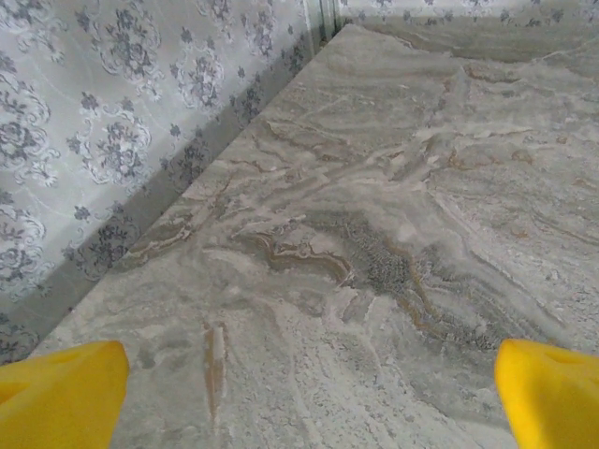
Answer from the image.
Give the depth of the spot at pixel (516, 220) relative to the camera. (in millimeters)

about 225 mm

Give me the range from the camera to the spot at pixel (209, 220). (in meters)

about 0.275 m

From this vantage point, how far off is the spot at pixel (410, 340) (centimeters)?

about 18.7 cm

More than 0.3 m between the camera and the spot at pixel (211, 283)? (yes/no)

no

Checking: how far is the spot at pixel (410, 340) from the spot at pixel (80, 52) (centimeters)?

about 29.3 cm

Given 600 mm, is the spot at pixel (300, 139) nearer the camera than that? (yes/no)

yes

